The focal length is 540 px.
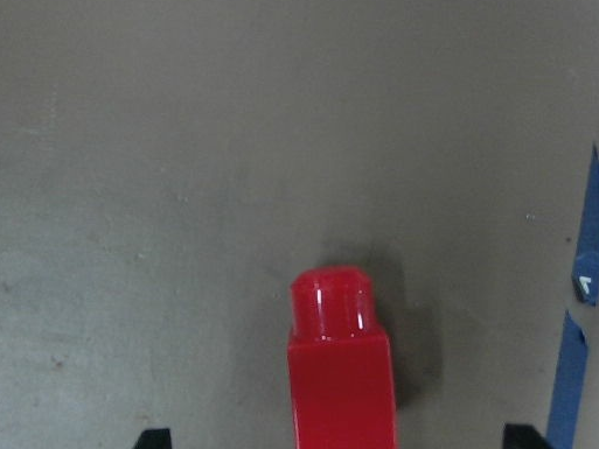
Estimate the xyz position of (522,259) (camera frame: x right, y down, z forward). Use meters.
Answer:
(0.078, 0.012, 0.190)

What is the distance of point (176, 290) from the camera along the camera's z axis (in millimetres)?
194

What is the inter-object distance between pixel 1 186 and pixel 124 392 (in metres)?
0.087

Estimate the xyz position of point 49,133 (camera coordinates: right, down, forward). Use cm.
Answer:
(-8.9, -3.2, 19.4)

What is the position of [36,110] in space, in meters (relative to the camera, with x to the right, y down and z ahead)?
(-0.093, -0.041, 0.194)

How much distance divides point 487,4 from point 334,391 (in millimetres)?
139

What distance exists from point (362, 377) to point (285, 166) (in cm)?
7.7

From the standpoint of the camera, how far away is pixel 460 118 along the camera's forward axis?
18.9 centimetres

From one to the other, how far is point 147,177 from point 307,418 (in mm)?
99

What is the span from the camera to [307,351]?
6.38 inches

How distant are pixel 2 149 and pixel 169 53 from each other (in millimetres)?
69

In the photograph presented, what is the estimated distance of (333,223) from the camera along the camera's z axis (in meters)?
0.192

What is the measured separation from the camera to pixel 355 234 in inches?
7.54

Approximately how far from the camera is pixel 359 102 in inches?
7.49

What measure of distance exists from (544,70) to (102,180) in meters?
0.159

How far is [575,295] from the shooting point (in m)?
0.190

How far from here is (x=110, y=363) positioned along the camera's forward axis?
195 millimetres

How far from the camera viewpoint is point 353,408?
0.161 m
